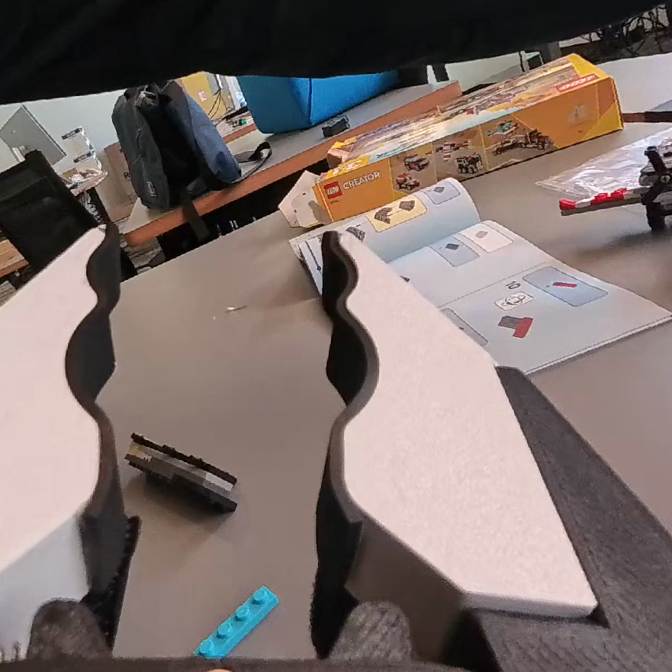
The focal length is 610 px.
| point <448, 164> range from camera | 58.8 cm |
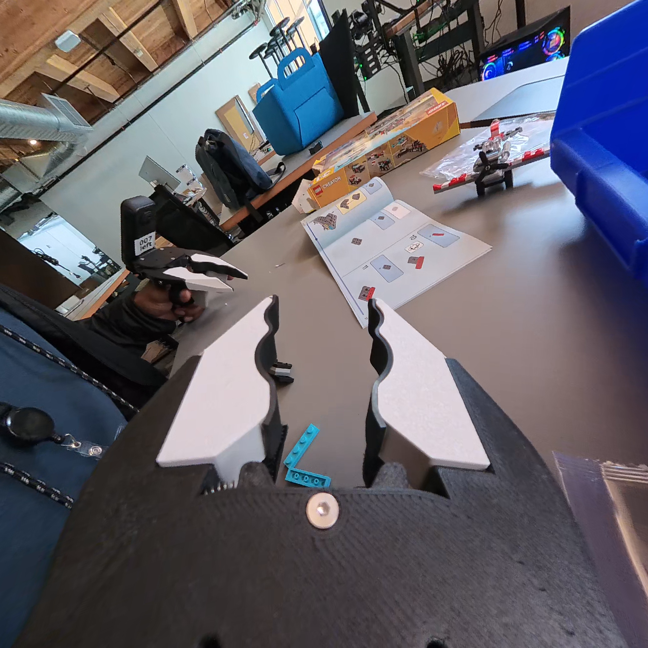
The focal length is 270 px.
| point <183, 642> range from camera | 3.7 cm |
